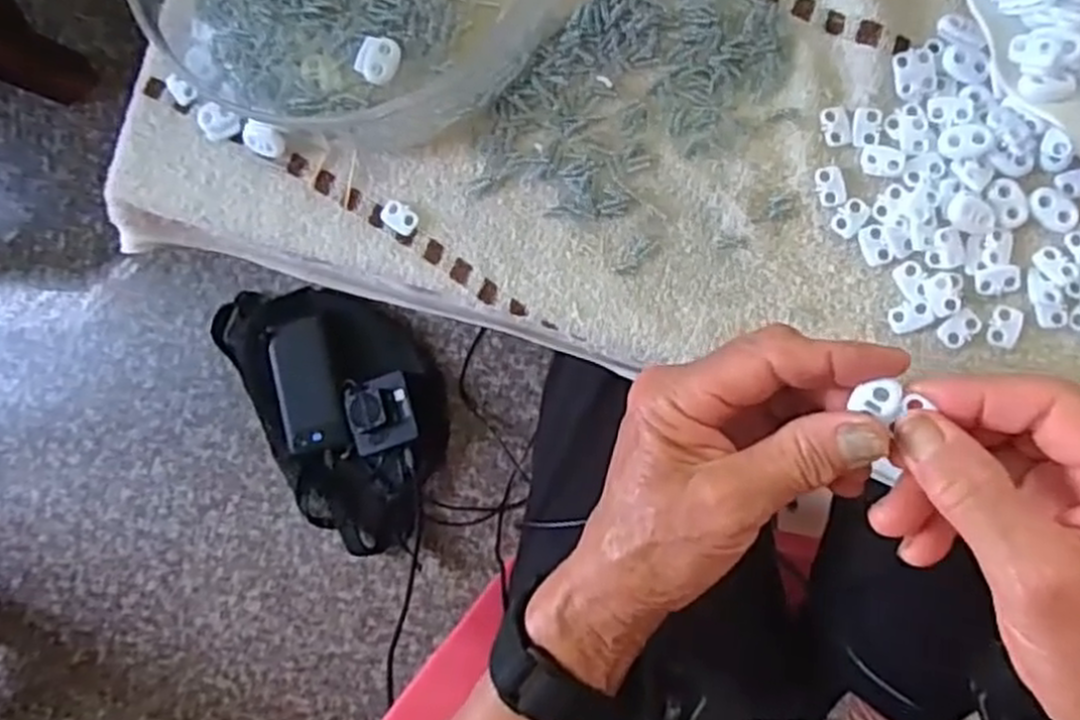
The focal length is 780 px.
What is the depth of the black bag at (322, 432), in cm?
88.5
